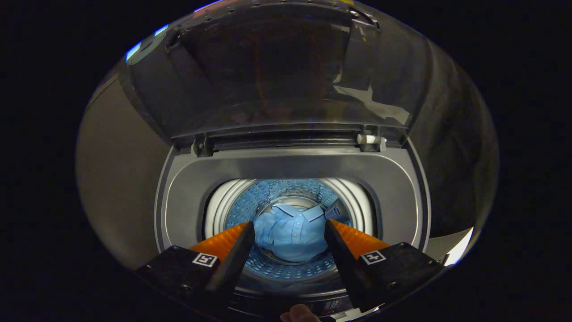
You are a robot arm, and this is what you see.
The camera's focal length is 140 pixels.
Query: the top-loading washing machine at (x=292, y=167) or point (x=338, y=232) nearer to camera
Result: Point (x=338, y=232)
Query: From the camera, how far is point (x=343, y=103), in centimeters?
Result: 14.5cm
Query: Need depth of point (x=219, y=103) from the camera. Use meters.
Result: 0.146m
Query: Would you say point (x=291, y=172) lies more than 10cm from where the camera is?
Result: Yes
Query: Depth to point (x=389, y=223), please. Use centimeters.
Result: 13.9cm
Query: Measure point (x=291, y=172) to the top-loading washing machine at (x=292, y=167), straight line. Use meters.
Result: 0.012m
